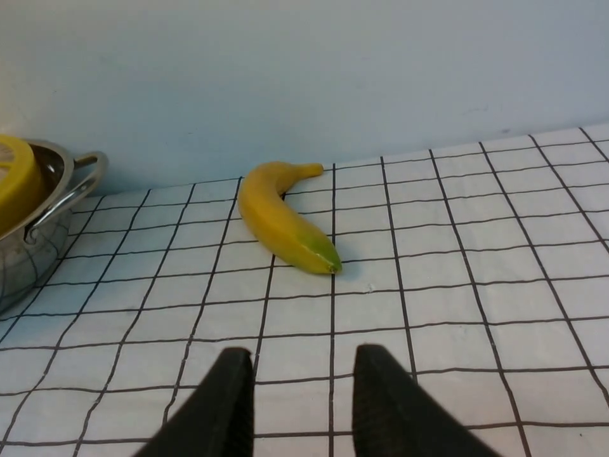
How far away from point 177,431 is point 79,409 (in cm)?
29.9

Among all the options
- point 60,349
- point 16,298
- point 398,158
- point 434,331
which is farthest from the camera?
point 398,158

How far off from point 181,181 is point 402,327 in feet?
1.018

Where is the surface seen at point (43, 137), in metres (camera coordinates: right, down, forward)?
(-0.252, -0.088, 0.551)

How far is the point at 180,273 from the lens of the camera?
449 millimetres

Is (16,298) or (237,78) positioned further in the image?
(237,78)

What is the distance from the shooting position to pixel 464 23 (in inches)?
19.46

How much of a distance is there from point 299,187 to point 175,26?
17.6cm

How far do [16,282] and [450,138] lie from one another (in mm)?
399

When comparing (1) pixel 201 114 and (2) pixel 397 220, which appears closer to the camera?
(2) pixel 397 220

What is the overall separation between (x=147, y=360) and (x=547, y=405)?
0.237m

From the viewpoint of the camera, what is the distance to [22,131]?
21.52 inches

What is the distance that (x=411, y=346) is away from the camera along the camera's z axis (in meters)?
0.346

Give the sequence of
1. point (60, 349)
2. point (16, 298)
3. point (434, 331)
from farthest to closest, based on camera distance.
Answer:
point (16, 298) → point (60, 349) → point (434, 331)

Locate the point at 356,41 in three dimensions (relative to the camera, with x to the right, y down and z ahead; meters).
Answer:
(0.045, -0.161, 0.501)

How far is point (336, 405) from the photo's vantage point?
1.041ft

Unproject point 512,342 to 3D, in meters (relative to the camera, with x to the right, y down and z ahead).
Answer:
(0.120, 0.066, 0.337)

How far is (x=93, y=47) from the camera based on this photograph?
499 millimetres

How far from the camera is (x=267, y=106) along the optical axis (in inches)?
21.06

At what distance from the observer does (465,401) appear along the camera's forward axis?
0.306m

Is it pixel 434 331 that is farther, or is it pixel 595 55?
pixel 595 55

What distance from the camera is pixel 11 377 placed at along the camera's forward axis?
373mm

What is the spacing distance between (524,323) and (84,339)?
0.289m
